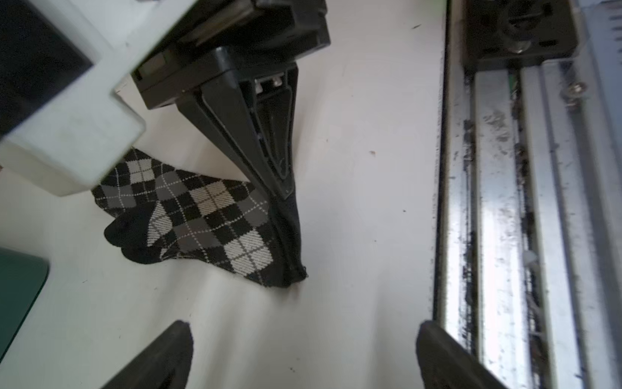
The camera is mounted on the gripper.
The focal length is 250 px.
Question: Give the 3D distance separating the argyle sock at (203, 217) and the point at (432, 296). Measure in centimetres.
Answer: 19.4cm

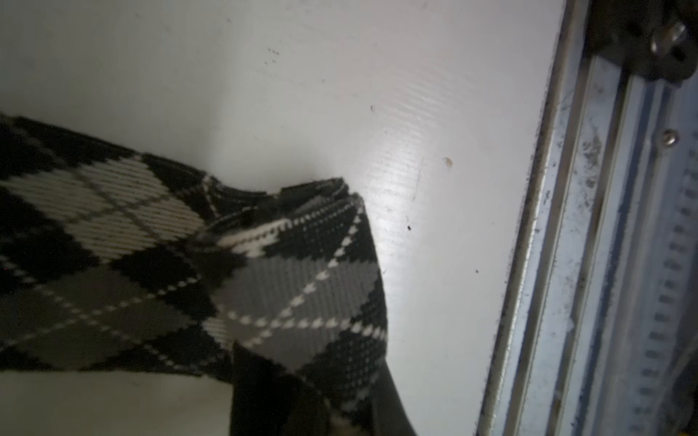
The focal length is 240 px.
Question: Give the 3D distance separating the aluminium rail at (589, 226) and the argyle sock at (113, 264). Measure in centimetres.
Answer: 22.3cm

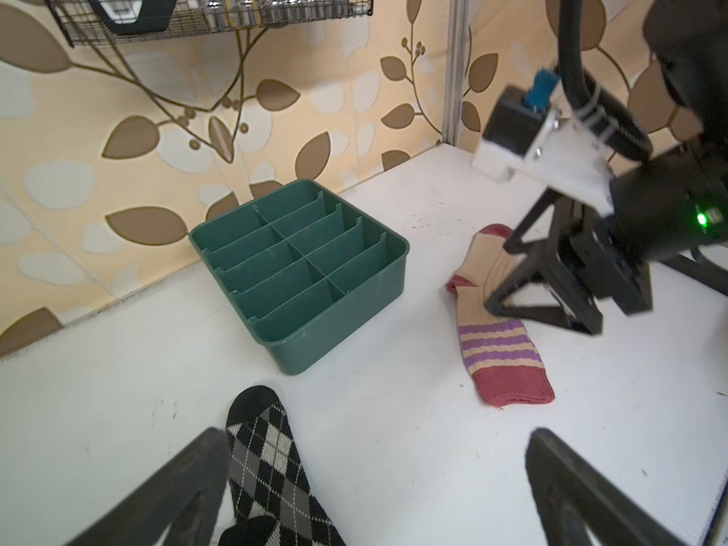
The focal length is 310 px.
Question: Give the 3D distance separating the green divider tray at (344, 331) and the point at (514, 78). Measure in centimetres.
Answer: 67.5cm

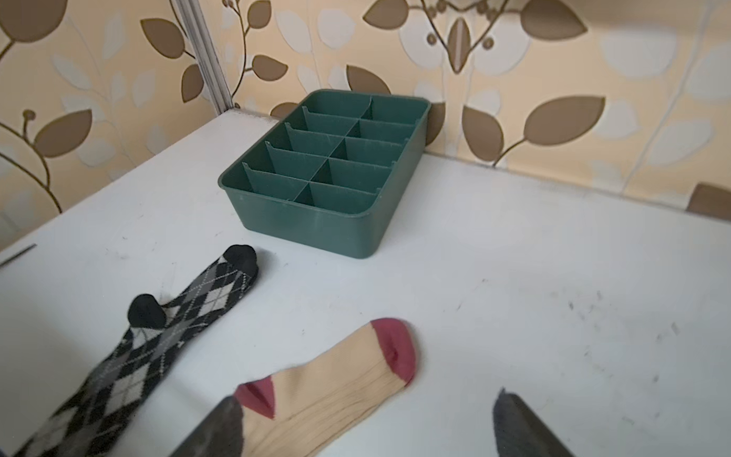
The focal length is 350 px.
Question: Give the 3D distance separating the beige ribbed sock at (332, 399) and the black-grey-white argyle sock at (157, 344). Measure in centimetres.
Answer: 21.1cm

